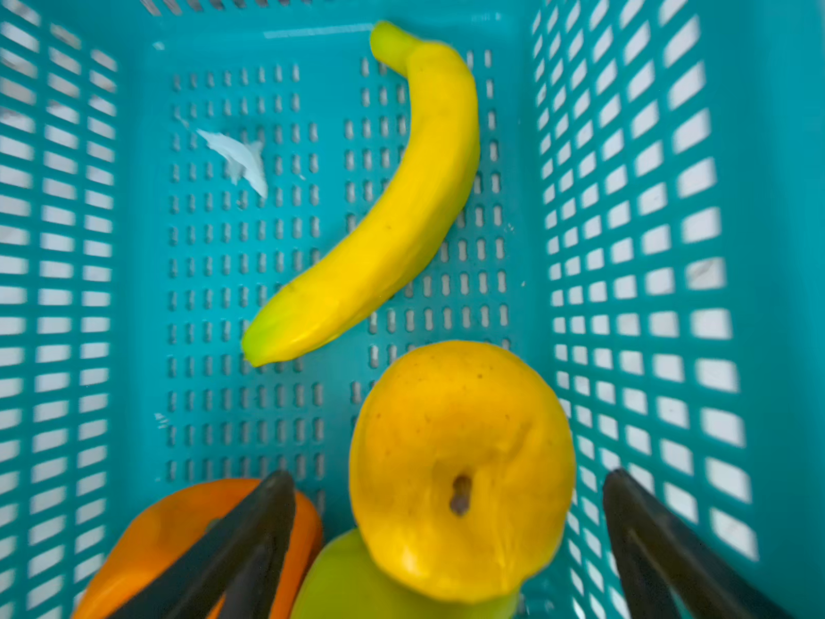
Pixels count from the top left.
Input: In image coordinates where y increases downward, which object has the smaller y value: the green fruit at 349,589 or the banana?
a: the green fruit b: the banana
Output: b
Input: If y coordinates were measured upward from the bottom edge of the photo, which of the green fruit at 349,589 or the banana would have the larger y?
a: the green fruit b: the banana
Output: b
